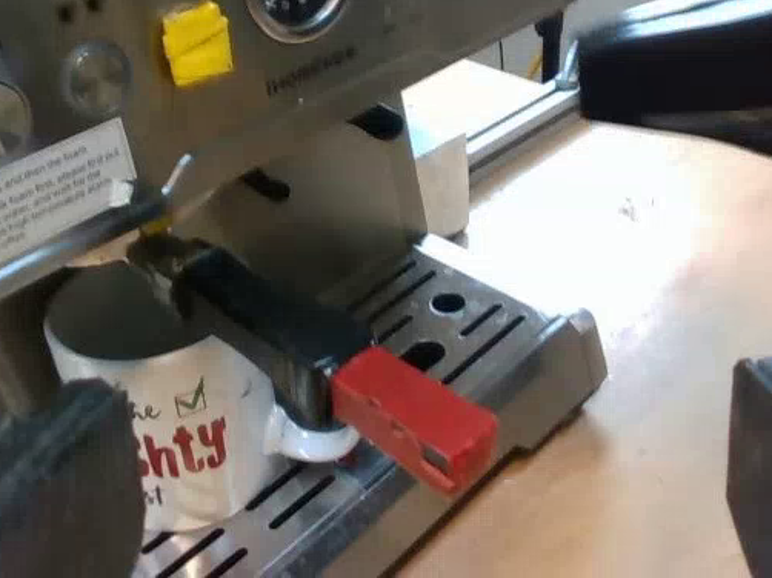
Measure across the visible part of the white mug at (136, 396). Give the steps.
Real size ≈ 11.6 cm
Opposite edges: (44, 330), (261, 487)
Size in pixels = sqrt((261 - 44)^2 + (487 - 330)^2) = 268 px
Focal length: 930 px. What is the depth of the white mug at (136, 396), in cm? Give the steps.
Distance = focal length * real size / size in pixels = 930 * 11.6 / 268 = 40.3 cm
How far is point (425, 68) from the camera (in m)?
0.350
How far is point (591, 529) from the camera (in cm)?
44.8
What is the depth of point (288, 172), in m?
0.460
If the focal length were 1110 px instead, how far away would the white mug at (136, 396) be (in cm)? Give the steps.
Distance = focal length * real size / size in pixels = 1110 * 11.6 / 268 = 48.0 cm
